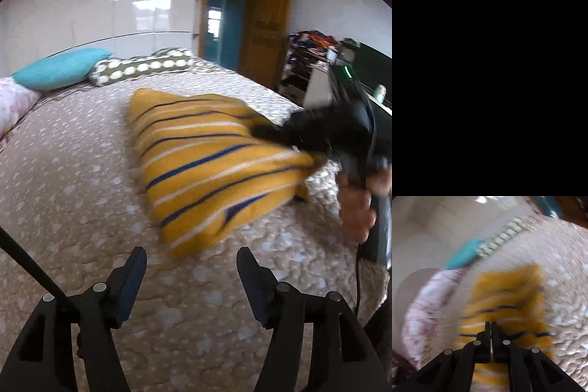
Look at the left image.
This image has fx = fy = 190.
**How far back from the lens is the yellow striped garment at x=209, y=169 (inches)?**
6.6 inches

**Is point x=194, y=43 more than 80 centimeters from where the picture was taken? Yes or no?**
Yes

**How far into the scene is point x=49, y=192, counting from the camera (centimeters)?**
19.6 centimeters

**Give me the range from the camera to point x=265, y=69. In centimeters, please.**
213.8 centimeters

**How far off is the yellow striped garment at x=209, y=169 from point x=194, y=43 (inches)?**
90.5 inches

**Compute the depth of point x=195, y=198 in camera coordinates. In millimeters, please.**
161 millimeters

